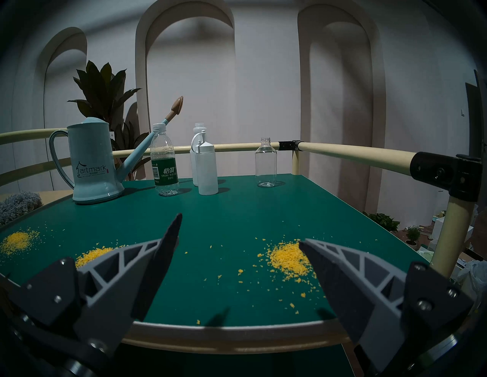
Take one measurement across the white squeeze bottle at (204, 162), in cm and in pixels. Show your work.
Physical size ≈ 5.0 cm
Edges: (195, 164), (215, 161)
Apparent size = √((215 - 195)² + (164 - 161)²) = 20 px
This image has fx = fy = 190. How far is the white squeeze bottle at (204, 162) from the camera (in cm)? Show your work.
Distance = focal length × physical size / apparent size = 190 × 5.0 / 20 = 47.5 cm
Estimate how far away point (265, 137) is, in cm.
147.7
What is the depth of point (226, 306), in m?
0.150
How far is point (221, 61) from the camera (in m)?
1.483
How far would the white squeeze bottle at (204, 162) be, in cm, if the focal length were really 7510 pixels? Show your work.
Distance = focal length × physical size / apparent size = 7510 × 5.0 / 20 = 1877.5 cm
